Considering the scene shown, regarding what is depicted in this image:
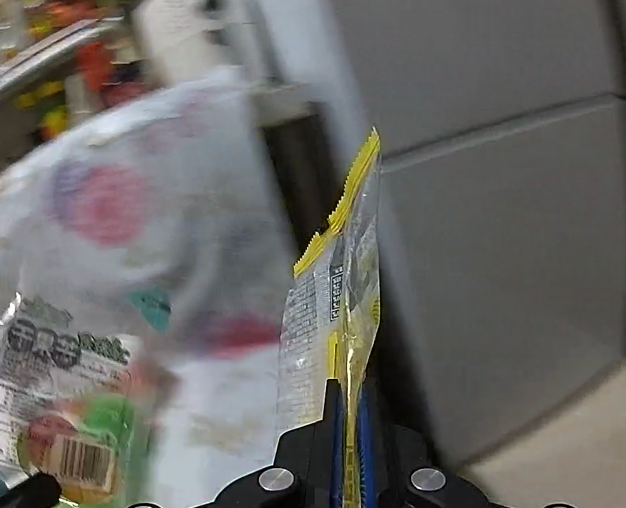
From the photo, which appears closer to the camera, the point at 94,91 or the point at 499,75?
the point at 499,75

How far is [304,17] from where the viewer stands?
52.2 cm

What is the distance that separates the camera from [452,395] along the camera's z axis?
0.656 meters

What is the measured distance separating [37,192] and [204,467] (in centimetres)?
41.8

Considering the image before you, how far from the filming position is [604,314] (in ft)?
2.342

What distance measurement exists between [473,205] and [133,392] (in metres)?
0.491

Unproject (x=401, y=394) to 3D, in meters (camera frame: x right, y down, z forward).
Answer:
(0.162, 0.260, 0.761)

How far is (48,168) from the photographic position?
50.3cm

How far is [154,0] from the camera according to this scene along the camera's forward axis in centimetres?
69.2

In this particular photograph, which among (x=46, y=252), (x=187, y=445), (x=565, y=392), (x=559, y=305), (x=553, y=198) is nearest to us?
(x=187, y=445)

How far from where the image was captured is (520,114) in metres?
0.544

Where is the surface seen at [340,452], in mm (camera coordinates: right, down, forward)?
(5, 43, 87)

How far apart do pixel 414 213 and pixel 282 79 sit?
0.429 m

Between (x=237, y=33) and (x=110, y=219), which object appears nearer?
(x=110, y=219)

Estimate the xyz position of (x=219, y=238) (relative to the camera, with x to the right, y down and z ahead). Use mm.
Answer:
(-114, -19, 521)

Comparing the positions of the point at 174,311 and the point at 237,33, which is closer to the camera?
the point at 174,311

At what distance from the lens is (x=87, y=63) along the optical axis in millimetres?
669

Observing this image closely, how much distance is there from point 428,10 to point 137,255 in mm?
475

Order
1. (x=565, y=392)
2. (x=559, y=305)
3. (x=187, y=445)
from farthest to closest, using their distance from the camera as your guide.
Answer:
(x=565, y=392), (x=559, y=305), (x=187, y=445)

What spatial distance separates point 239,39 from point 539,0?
50.7 centimetres

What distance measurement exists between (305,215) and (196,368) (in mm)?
290

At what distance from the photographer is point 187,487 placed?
325 mm

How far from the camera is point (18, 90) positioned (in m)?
0.795
